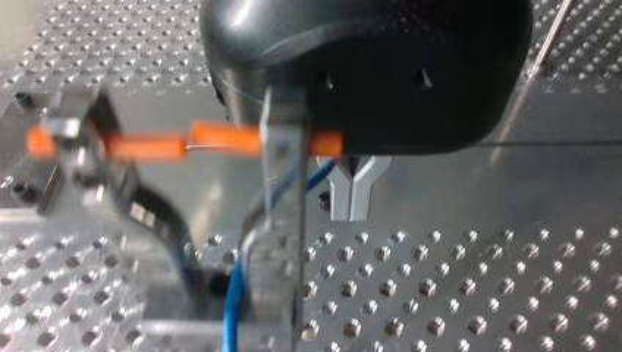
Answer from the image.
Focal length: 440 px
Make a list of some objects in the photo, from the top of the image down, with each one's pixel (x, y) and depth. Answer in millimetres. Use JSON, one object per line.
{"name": "metal rod", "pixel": [559, 19], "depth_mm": 310}
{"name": "metal clamp fixture", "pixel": [77, 119], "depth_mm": 54}
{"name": "blue cable", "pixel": [236, 283], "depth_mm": 84}

